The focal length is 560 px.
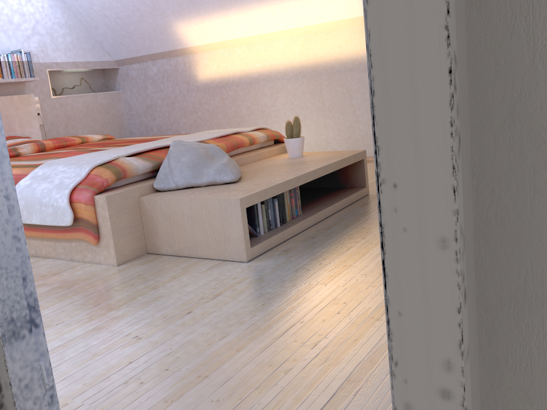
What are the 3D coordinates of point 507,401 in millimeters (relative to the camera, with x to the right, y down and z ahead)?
(281, 236, 678)

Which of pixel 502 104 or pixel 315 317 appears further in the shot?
pixel 315 317

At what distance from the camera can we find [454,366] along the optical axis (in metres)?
0.52

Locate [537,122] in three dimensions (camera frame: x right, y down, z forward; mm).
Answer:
(277, -86, 591)

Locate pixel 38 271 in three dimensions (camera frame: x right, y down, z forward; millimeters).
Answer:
(-1200, 339, 2825)

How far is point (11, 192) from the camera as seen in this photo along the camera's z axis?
3.71ft

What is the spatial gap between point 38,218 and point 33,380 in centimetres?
189

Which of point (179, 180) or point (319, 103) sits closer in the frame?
point (179, 180)

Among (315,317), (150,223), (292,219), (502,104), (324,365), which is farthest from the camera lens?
(292,219)

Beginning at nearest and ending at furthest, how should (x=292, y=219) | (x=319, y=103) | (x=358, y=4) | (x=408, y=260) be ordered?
(x=408, y=260) < (x=292, y=219) < (x=358, y=4) < (x=319, y=103)

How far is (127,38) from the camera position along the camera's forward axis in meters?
6.16

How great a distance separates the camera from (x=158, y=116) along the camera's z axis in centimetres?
653

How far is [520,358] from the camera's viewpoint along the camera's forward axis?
658 millimetres

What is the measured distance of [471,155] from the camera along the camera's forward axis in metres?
0.63

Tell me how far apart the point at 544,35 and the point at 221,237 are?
2162 millimetres

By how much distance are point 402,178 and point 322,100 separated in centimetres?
499

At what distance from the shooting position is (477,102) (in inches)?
24.3

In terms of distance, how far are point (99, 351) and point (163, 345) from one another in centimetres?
21

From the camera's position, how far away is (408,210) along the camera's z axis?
50cm

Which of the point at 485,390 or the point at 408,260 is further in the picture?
the point at 485,390

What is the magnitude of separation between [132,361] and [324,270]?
0.95 meters

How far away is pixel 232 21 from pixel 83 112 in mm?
2064

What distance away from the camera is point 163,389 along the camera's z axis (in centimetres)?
154
